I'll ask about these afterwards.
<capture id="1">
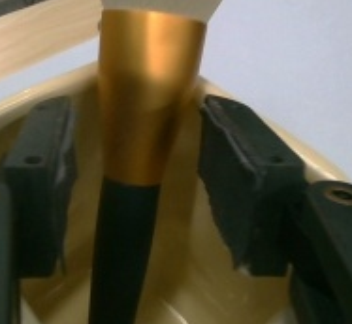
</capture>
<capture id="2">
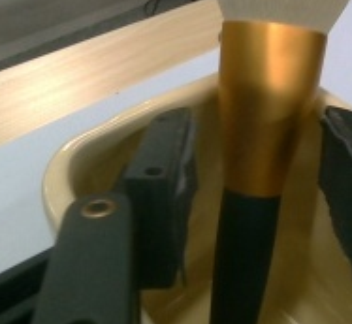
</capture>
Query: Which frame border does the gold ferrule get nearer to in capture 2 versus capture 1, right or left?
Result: Right.
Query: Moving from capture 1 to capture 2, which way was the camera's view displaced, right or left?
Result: Left.
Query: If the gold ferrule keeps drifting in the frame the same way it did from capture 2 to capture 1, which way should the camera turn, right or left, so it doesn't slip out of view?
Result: Left.
